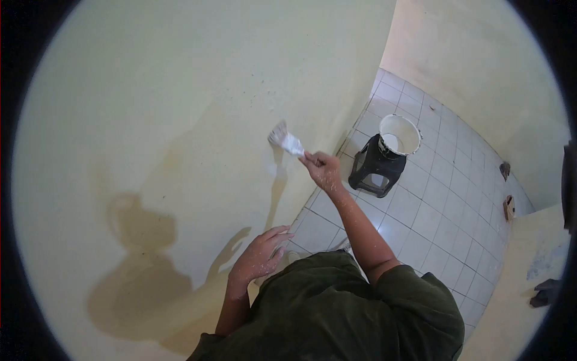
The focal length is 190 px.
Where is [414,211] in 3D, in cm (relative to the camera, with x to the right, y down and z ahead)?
(108.6, 22.1, 139.4)

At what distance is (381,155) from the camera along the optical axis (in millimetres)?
1112

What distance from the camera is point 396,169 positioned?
113.3 cm

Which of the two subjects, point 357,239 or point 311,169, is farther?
point 311,169

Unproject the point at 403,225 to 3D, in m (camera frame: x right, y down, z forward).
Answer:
(0.947, 0.334, 1.368)

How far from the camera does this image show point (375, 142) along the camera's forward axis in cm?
113.5

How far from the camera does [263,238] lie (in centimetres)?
41.0

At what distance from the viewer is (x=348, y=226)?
17.31 inches

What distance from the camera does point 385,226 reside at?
138.0 cm

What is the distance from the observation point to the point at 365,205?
1.476 m

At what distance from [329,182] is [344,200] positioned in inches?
2.37

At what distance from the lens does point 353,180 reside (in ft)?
4.905

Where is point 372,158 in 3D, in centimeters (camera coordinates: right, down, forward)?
(53.3, -18.5, 116.2)

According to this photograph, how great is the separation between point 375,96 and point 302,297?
2.041 metres

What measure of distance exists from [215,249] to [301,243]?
3.471ft

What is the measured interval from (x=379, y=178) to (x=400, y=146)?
500 millimetres

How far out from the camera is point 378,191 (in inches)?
54.64

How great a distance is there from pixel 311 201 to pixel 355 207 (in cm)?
110.7

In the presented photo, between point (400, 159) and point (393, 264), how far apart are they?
3.084 ft
